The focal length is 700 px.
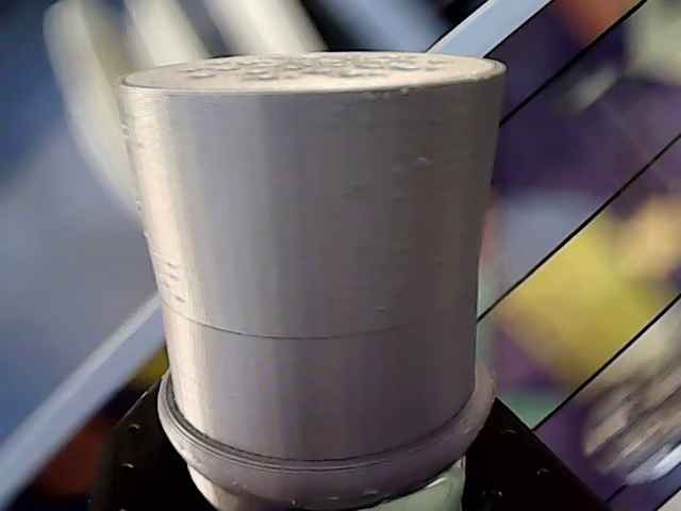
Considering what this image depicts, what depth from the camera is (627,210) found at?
284 millimetres

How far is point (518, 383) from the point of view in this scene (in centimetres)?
31.1

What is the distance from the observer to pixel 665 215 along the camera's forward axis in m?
0.282

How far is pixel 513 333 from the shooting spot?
0.305 meters
